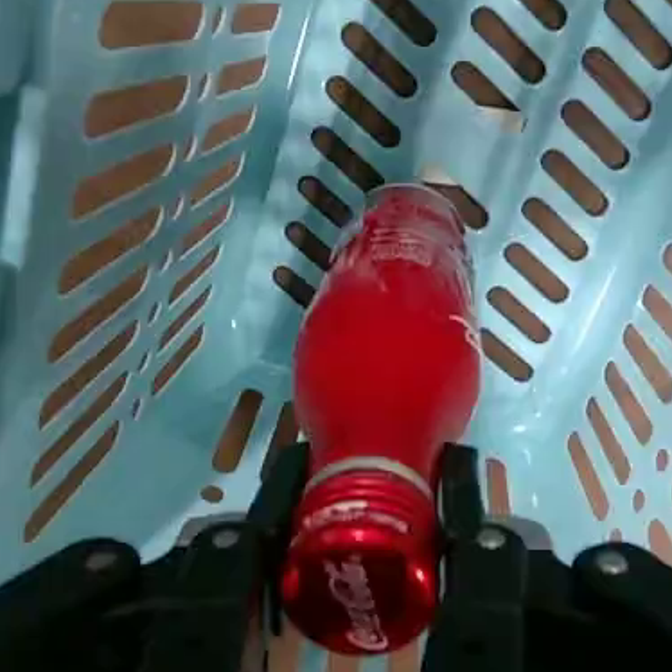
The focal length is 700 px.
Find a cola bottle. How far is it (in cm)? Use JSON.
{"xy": [378, 354], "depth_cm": 16.4}
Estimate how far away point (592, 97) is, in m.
0.288
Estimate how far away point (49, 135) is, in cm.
13.3
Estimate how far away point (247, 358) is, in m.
0.325
